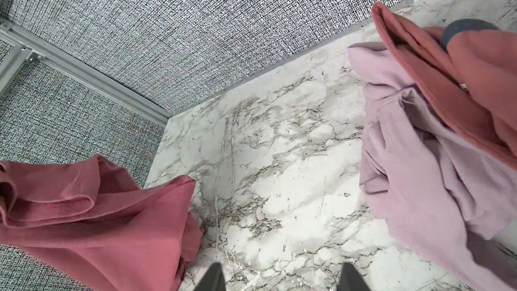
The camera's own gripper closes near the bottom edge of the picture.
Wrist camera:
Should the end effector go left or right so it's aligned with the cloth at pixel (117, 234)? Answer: left
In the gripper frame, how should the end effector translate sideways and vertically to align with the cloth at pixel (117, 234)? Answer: left by 19.5 centimetres, down by 17.4 centimetres
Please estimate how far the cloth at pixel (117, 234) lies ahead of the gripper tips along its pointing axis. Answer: 17.8 centimetres
